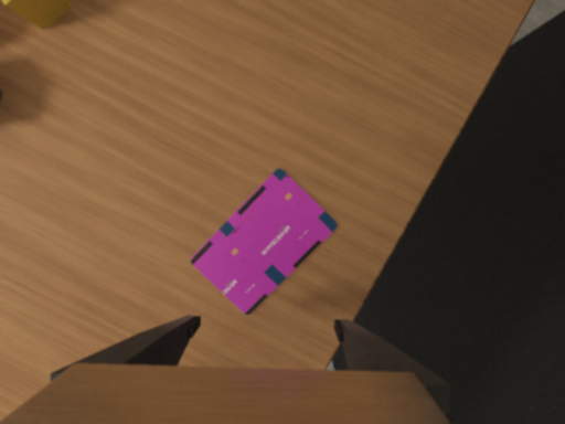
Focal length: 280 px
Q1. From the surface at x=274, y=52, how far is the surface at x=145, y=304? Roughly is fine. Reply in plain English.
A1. About 0.18 m, straight-line.

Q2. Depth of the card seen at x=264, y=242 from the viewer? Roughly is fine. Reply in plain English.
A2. Maybe 0.18 m.

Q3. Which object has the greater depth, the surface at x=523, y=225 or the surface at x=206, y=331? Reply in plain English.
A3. Probably the surface at x=523, y=225.

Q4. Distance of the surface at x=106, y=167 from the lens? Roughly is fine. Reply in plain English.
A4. Its depth is about 0.18 m.

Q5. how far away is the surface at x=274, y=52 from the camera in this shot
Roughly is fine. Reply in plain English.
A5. Around 0.18 m.

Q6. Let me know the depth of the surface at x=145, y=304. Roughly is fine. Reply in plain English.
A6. It's about 0.19 m away.

